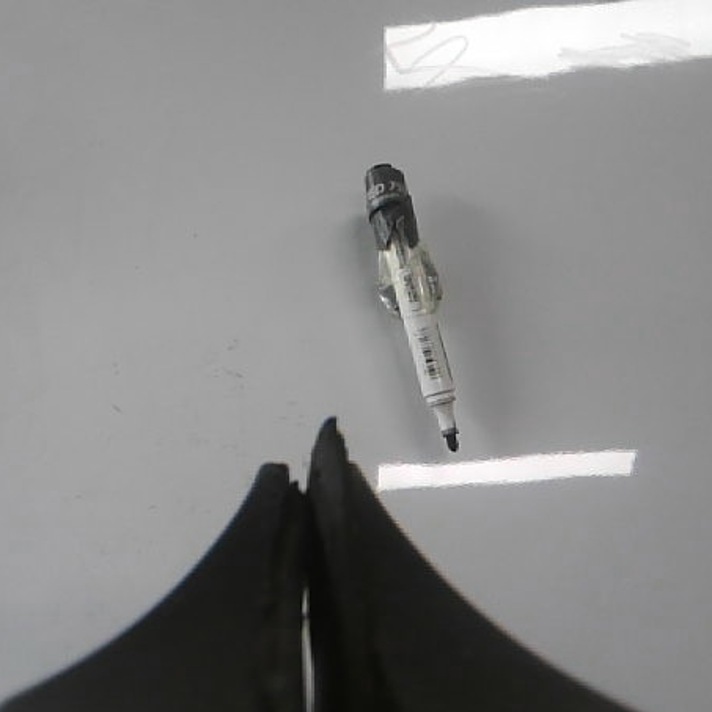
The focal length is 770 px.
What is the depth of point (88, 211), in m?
0.392
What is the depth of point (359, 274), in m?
0.381
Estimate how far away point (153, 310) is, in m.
0.378
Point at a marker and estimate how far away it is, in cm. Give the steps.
Location: (411, 291)
Edges: (378, 166), (449, 446)
Size in pixels = sqrt((449 - 378)^2 + (446 - 166)^2) = 289 px
Real size: about 13.3 cm
Distance = focal length * real size / size in pixels = 770 * 13.3 / 289 = 35.4 cm
